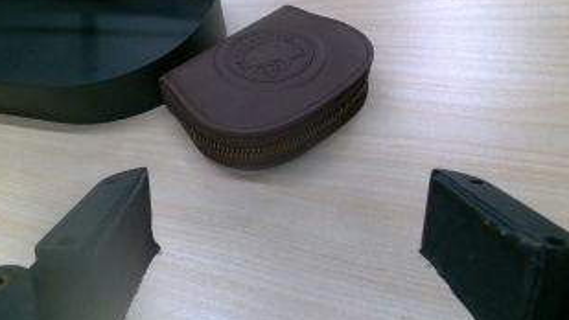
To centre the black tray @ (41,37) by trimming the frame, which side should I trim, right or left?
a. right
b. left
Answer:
a
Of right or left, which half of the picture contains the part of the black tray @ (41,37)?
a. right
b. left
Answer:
b
